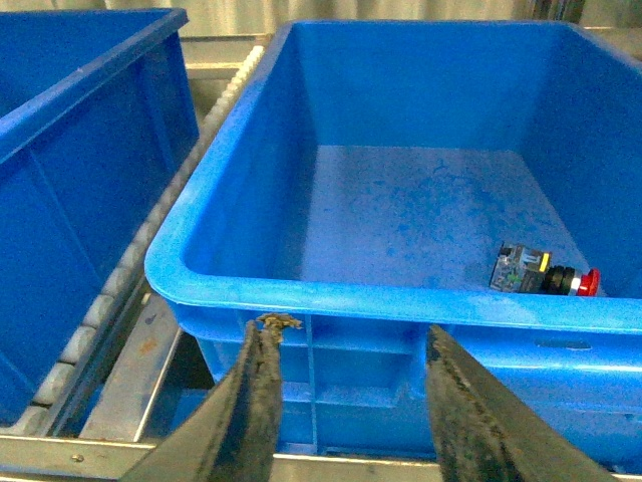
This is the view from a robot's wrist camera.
<question>Is the spot at pixel (91, 352) located more distant from the camera compared to the spot at pixel (377, 213)? Write 1 for yes and 0 for no.</question>
<answer>0</answer>
<question>Which one is closer to the lens, the spot at pixel (234, 142) or the spot at pixel (21, 159), in this image? Use a full sentence.</question>
<answer>Comparing how far the spot at pixel (234, 142) and the spot at pixel (21, 159) are from the camera, the nearer is the spot at pixel (234, 142).</answer>
<question>Can you see whether the spot at pixel (230, 438) or the spot at pixel (37, 173) is farther from the camera? Use a full sentence.</question>
<answer>As for the spot at pixel (230, 438) and the spot at pixel (37, 173), the farther away is the spot at pixel (37, 173).</answer>
<question>Please compute the straight-line distance between the spot at pixel (556, 285) and the spot at pixel (377, 213). Give it in cm. Use a full sentence.</question>
<answer>The real-world distance between the spot at pixel (556, 285) and the spot at pixel (377, 213) is approximately 20.2 cm.</answer>
<question>Depth estimate for the spot at pixel (556, 285), please. Give it in cm. Use a full sentence.</question>
<answer>Looking through the camera, the spot at pixel (556, 285) is about 34.0 cm away.</answer>
